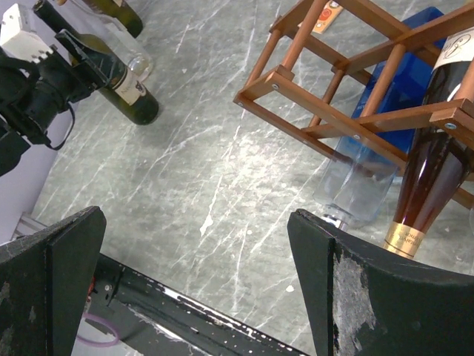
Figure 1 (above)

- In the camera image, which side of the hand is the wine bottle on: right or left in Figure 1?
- Right
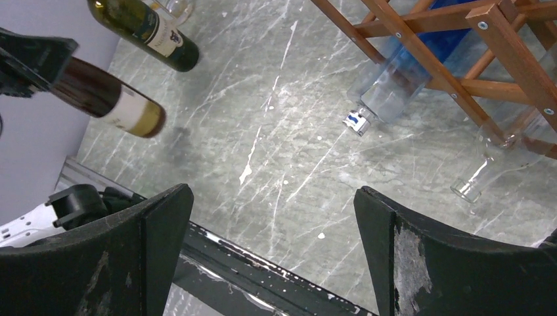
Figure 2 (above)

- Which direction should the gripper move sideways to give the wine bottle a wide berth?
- Right
